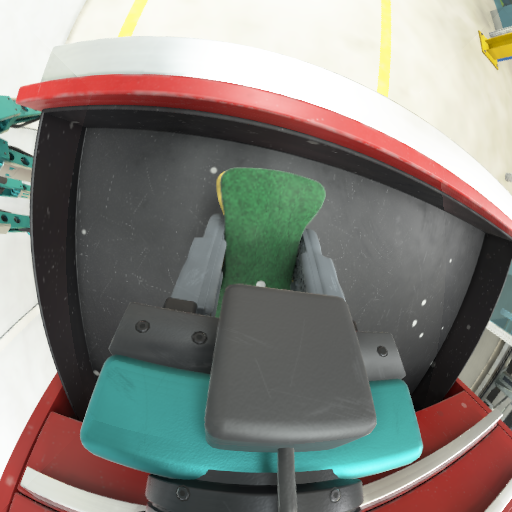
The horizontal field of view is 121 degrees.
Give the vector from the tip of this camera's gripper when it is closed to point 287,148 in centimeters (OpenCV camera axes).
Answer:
(2.8, -9.7, 6.8)

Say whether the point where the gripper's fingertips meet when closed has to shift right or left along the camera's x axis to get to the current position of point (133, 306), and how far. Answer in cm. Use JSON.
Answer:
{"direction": "left", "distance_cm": 4.3}

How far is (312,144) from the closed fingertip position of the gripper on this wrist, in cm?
9.6

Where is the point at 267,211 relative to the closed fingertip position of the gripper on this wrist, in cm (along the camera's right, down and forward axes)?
(0.3, -1.4, -2.3)

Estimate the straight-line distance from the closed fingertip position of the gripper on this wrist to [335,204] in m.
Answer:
0.159

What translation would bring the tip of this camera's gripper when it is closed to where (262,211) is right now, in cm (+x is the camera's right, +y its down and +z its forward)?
(0.0, -1.4, -2.4)

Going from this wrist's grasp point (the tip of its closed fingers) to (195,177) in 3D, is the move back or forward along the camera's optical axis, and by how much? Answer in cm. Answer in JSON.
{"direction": "forward", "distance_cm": 8.5}

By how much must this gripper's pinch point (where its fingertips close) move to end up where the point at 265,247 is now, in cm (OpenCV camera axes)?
(0.2, 0.6, -1.6)

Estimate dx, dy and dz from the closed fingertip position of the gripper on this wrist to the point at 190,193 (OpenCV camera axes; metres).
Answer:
(-0.074, -0.056, 0.089)

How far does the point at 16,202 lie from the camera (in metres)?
0.752

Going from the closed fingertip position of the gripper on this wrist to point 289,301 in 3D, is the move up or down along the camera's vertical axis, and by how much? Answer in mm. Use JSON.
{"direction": "down", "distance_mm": 21}

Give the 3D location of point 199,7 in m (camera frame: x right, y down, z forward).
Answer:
(-0.284, -1.249, 0.727)

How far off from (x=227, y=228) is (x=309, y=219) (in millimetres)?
48

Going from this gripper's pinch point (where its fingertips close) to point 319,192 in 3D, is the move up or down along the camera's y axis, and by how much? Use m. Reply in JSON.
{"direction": "up", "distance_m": 0.026}

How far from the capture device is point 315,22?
32.65 inches

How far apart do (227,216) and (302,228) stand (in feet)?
0.146

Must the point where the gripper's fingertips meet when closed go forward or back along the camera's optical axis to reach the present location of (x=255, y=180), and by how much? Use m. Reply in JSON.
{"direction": "back", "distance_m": 0.030}

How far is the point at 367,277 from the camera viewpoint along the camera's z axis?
31.6 centimetres

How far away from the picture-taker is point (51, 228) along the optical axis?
0.182m

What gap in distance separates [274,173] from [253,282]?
66 millimetres
